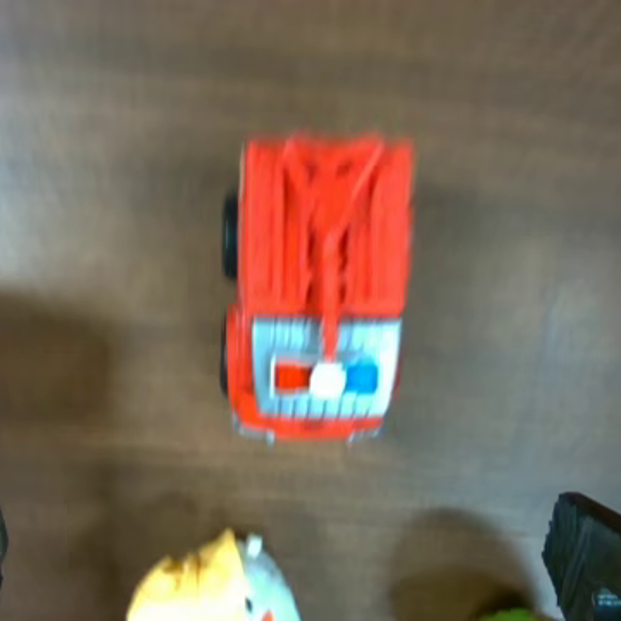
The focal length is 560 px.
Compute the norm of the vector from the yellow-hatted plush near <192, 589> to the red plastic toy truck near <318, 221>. It comes to 131 millimetres.
